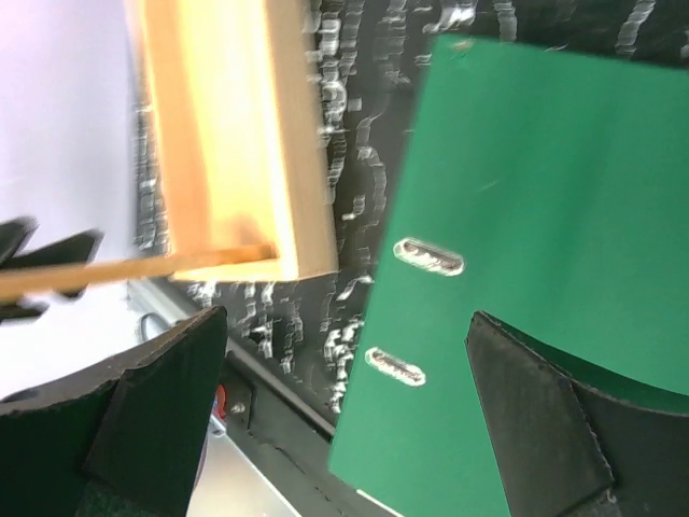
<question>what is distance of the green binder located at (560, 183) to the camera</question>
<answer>206 mm</answer>
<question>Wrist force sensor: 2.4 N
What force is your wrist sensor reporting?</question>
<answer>2.4 N</answer>
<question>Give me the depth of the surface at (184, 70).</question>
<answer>530 mm</answer>
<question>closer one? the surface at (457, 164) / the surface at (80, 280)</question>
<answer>The surface at (457, 164)</answer>
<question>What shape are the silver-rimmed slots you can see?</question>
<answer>Elongated ovals</answer>
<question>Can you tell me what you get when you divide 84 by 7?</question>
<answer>12</answer>
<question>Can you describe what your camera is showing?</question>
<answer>A flat green object with two silver-rimmed slots lies on a dark patterned surface beside a light wooden box, with my dark gripper fingers in the foreground.</answer>
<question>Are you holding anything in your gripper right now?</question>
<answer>No, my gripper's dark fingers are apart with nothing held between them.</answer>
